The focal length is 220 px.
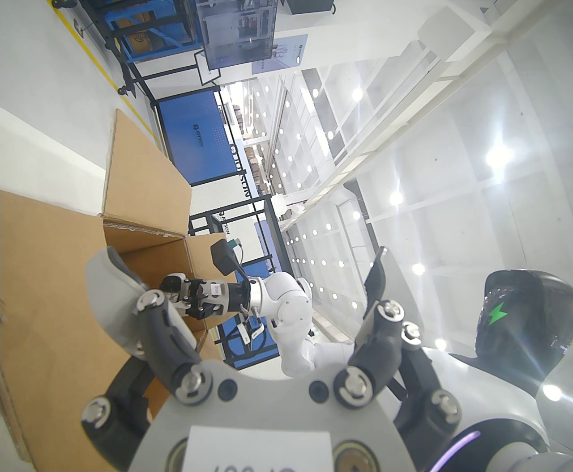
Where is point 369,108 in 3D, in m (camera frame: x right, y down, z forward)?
(2.128, -2.904, 4.613)

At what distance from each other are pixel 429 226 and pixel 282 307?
5.08 meters

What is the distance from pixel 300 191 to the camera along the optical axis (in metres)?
6.15

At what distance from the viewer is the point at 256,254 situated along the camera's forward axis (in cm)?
331.2

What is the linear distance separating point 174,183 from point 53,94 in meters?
1.68

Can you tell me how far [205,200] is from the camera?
332.2 cm

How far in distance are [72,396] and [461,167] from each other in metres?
5.29

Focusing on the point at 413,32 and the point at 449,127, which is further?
the point at 449,127

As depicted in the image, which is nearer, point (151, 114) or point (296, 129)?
point (151, 114)

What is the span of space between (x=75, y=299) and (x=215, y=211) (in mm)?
1026

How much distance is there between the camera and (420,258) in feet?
14.58

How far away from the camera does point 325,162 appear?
225.38 inches

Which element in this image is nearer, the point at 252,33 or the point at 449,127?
the point at 252,33

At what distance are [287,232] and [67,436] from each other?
23.208 feet

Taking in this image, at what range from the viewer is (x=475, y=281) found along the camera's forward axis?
3.76m

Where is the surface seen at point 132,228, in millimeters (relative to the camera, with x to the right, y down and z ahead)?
(-190, -15, 284)

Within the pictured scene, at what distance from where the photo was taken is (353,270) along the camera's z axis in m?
6.04

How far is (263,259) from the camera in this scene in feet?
10.73

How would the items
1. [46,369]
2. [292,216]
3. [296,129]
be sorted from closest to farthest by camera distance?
1. [46,369]
2. [296,129]
3. [292,216]

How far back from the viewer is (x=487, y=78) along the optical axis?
3.22 m

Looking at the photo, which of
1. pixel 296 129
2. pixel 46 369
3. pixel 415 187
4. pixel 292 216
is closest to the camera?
pixel 46 369

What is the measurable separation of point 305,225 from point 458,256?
4089 millimetres

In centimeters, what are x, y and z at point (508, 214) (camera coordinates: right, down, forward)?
(390.7, -42.8, 328.9)
